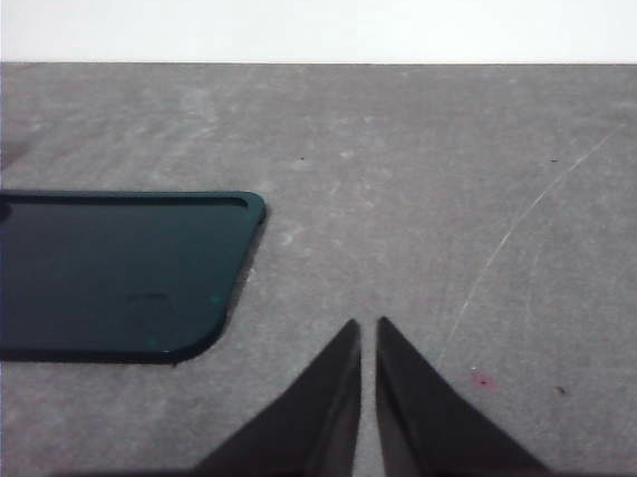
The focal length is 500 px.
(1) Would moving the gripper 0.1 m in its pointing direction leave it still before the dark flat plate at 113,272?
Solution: yes
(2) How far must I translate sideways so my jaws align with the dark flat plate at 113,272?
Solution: 0.16 m to the left
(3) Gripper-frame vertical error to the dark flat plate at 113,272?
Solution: 0.08 m down
